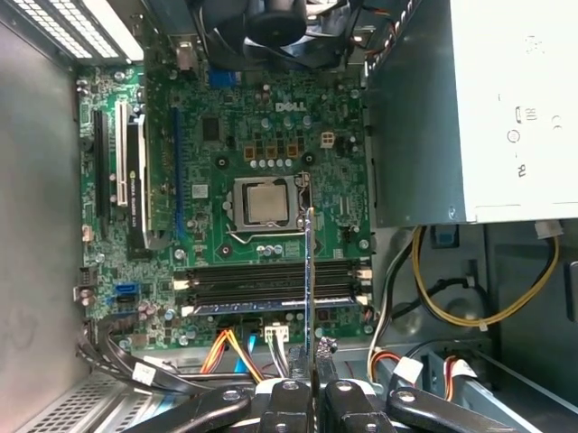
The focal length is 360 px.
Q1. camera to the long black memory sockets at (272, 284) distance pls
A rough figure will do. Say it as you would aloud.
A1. thirty centimetres

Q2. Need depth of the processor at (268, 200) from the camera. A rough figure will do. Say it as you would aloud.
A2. thirty centimetres

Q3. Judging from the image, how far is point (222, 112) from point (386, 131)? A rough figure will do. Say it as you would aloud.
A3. fourteen centimetres

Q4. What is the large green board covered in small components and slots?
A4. It is a computer motherboard.

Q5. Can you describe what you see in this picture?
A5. Your gripper is reaching into an open computer case, over a green motherboard with a processor, memory sockets, a fan and bundles of cables around it.

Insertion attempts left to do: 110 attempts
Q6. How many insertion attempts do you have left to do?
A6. 110 attempts

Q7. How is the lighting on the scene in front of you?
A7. Bright, with some glare

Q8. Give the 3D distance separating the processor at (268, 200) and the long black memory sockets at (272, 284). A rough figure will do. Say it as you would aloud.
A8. seven centimetres

